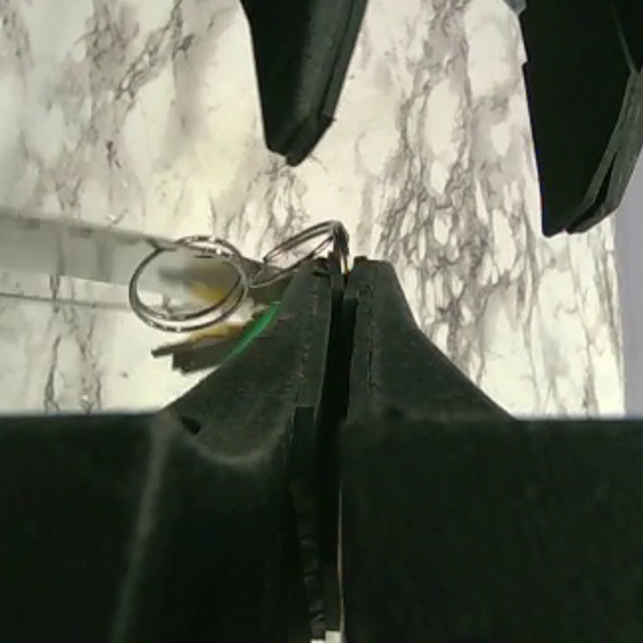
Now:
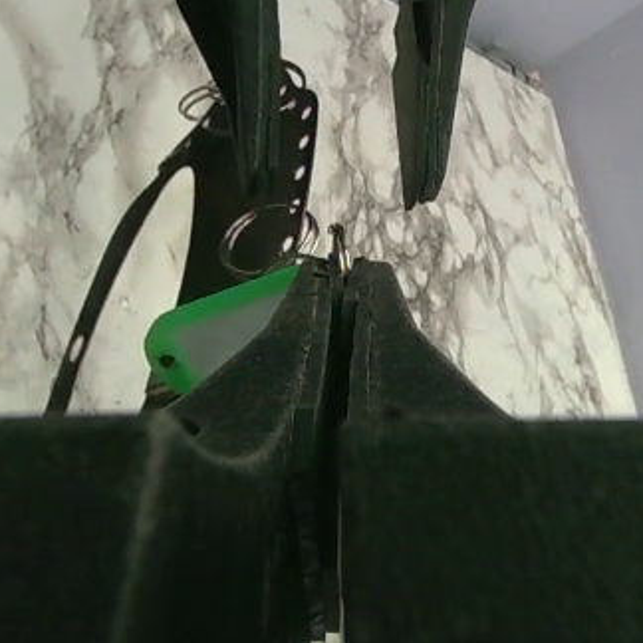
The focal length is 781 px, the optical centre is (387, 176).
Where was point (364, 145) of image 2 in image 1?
[427, 130]
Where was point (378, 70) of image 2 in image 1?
[455, 50]
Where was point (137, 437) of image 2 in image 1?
on the gripper
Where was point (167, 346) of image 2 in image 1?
moved
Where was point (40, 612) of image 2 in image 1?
on the gripper
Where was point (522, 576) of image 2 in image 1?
on the gripper
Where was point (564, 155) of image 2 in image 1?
hidden
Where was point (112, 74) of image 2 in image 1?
out of view
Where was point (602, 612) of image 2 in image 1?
on the gripper
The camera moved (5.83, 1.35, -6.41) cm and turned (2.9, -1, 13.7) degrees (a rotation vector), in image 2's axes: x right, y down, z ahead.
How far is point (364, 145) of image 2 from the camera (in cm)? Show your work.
Match in image 1: (427, 130)
Lens distortion: small
With the camera's turn undone = (427, 130) rotated by (-2.9, 1, -13.7) degrees = (433, 159)
Shift in x = 433 - 364 = 69 px
Pixels from centre = 433 - 387 = 46 px
Depth = (focal length × move right - pixels from centre × move ahead) / shift = (781 × 5.83 - 46 × (-6.41)) / 69 = (4553.23 - (-294.86)) / 69 = 4848.09 / 69 = 70.3 cm
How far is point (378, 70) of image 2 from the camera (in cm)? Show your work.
Match in image 1: (455, 50)
Lens distortion: small
With the camera's turn undone = (455, 50) rotated by (-2.9, 1, -13.7) degrees = (441, 76)
Shift in x = 441 - 378 = 63 px
Pixels from centre = 441 - 387 = 54 px
Depth = (focal length × move right - pixels from centre × move ahead) / shift = (781 × 5.83 - 54 × (-6.41)) / 63 = (4553.23 - (-346.14)) / 63 = 4899.37 / 63 = 77.8 cm
